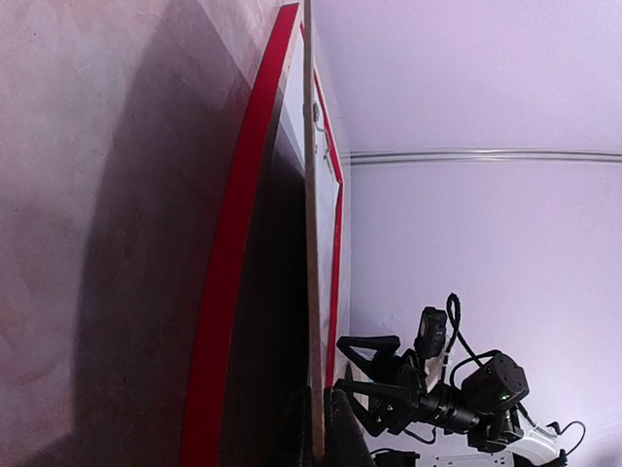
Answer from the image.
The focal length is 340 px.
Query: What's the z-distance of pixel 550,141 from the camera? Answer in centimeters.
Result: It's roughly 80.7 cm from the lens.
Query: What's the z-distance of pixel 210,268 from the camera? Answer in centimeters.
Result: It's roughly 18.0 cm from the lens.
Query: What's the z-distance of pixel 410,85 from the camera? Answer in centimeters.
Result: It's roughly 67.9 cm from the lens.
Query: What's the z-distance of pixel 33,325 from the camera? Answer in centimeters.
Result: It's roughly 7.3 cm from the lens.
Query: What's the z-distance of pixel 340,39 from the camera? Answer in centimeters.
Result: It's roughly 56.8 cm from the lens.
Query: What's the z-distance of pixel 440,74 from the camera? Answer in centimeters.
Result: It's roughly 63.2 cm from the lens.
Query: distance from camera to pixel 58,346? Answer in centimeters.
Result: The camera is 8.1 cm from pixel 58,346.
